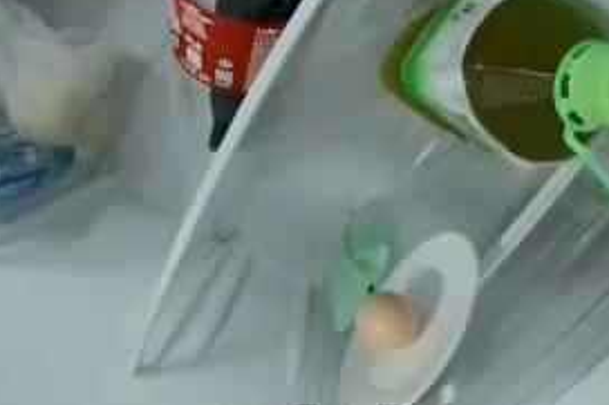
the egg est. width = 4.5 centimeters
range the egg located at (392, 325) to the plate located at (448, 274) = 5.1 centimeters
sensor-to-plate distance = 22.0 centimeters
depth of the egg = 21.5 centimeters
